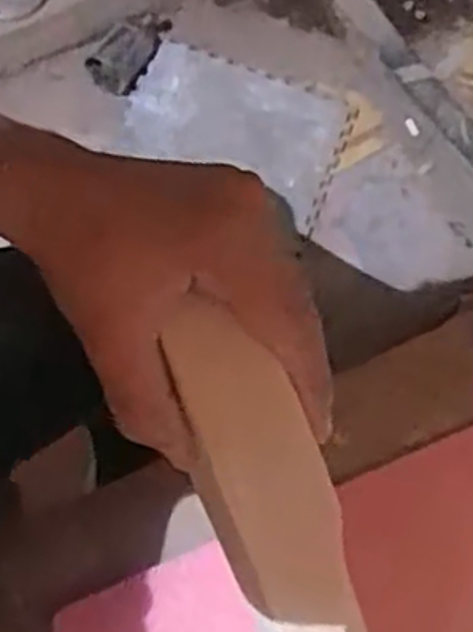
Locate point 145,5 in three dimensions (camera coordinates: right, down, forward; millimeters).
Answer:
(-130, -440, 1325)

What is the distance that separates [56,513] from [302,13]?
2.829 feet

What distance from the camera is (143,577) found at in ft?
2.238

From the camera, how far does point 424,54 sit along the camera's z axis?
4.627ft

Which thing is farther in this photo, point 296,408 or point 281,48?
point 281,48

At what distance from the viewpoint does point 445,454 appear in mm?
747

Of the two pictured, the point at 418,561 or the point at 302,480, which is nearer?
the point at 302,480

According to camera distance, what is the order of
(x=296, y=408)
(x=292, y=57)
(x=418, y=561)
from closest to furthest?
(x=296, y=408) → (x=418, y=561) → (x=292, y=57)

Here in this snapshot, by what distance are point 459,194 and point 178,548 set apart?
2.514ft

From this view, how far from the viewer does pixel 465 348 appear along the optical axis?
784 mm

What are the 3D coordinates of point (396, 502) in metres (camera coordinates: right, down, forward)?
(0.123, 0.144, 0.730)

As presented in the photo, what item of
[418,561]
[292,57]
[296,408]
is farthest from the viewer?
[292,57]

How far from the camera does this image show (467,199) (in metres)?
1.285

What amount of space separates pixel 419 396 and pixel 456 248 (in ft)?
1.885

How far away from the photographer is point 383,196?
1.332 m

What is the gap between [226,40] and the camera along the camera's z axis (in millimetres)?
1342

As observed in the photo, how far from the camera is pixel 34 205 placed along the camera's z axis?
35.4 centimetres

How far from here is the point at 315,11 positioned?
4.415ft

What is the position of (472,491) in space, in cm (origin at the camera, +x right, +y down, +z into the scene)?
(18.2, 13.6, 73.6)

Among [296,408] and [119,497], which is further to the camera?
[119,497]

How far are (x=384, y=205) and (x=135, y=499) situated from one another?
707mm

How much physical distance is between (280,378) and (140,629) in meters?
0.397

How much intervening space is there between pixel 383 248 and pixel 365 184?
0.306 feet
